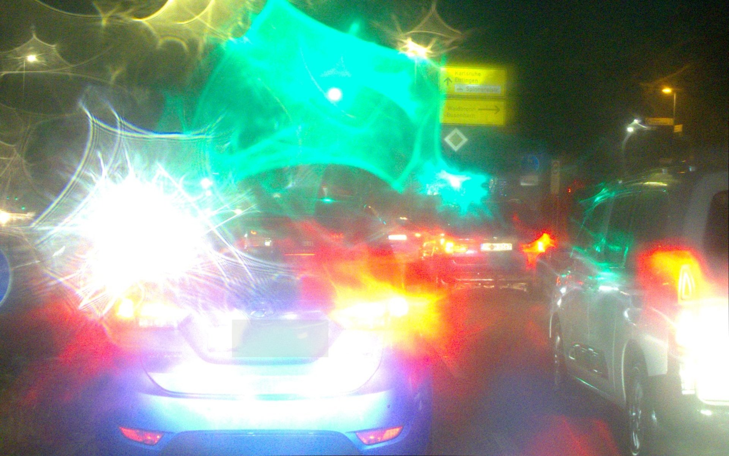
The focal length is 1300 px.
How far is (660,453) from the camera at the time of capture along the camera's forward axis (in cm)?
690

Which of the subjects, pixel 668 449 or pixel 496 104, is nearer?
pixel 668 449

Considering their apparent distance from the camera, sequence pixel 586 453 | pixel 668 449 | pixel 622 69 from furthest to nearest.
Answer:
pixel 622 69
pixel 586 453
pixel 668 449

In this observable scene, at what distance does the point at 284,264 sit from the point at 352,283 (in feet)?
1.10

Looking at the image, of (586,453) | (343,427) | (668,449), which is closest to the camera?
(343,427)

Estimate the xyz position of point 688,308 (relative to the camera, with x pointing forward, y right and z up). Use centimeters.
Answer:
(692, 174, -45)

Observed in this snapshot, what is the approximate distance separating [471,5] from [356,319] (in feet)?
124

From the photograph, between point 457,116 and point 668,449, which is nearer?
point 668,449

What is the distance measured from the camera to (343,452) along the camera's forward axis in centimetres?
608

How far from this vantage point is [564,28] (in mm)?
43043

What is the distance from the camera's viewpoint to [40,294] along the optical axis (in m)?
9.01

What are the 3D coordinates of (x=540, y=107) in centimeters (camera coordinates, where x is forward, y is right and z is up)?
(3942, 542, 349)

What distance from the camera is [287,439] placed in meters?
6.05

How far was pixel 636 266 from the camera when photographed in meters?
8.37

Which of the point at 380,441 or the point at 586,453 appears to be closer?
the point at 380,441

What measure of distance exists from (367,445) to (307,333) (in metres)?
0.60

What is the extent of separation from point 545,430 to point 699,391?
2.74m

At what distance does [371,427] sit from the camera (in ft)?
20.1

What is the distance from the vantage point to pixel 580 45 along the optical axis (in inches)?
1694

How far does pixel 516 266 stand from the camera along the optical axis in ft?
69.2

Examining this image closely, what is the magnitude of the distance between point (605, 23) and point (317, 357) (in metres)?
38.3

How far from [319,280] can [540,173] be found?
33.9m

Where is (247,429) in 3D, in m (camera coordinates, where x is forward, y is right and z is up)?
(6.06, -0.53, -0.95)
